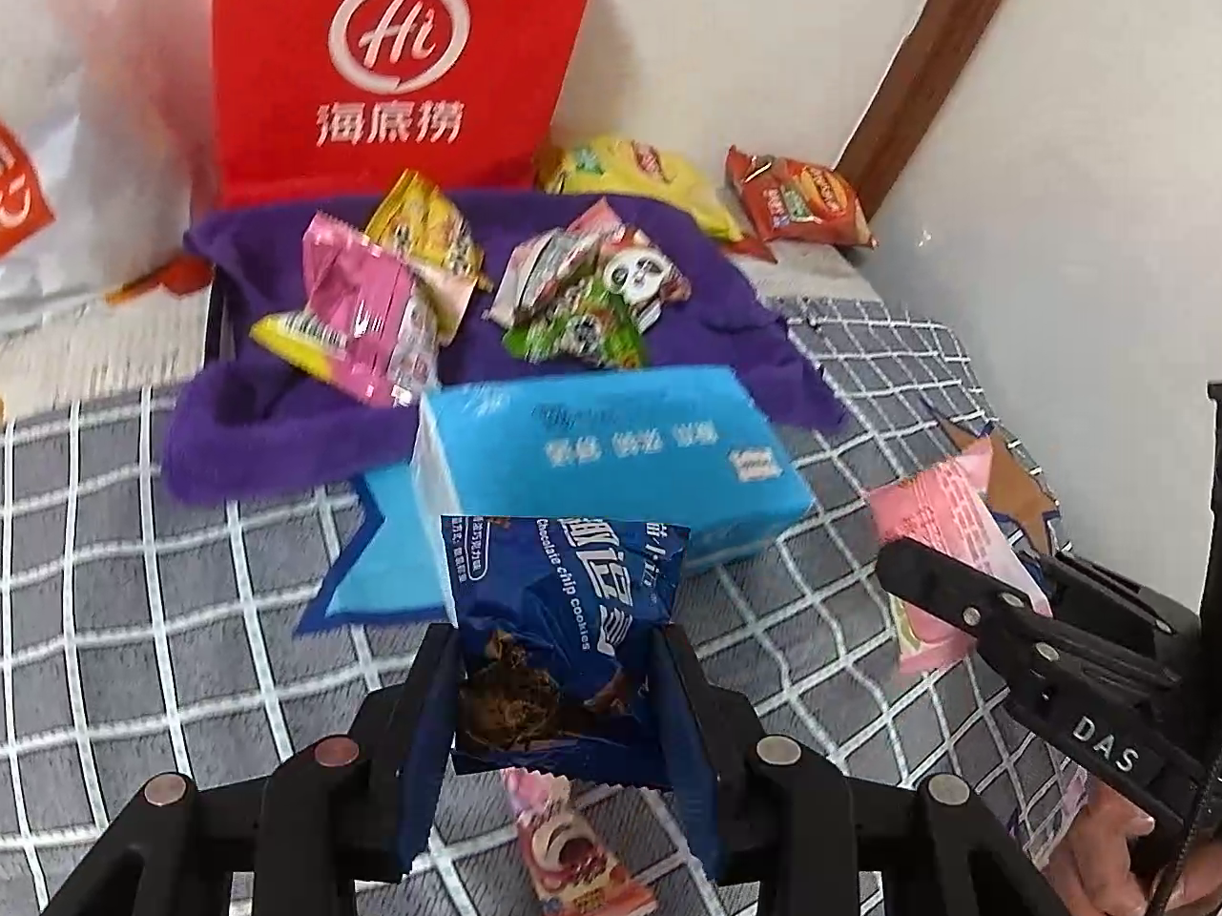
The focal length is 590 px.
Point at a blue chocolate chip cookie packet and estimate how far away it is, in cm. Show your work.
Location: (556, 605)
Edge pixels: (547, 771), (565, 519)
Apparent size = sqrt((565 - 547)^2 + (771 - 519)^2) = 253 px
Real size ≈ 5.2 cm
Distance = focal length * real size / apparent size = 590 * 5.2 / 253 = 12.1 cm
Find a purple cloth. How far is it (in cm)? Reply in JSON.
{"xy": [255, 428], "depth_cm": 21.9}
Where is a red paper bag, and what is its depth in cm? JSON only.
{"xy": [398, 10], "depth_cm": 24.9}
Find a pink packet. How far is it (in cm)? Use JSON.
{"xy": [938, 506], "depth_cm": 16.0}
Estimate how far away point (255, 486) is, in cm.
23.4
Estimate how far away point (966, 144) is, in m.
0.461
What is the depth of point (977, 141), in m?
0.447
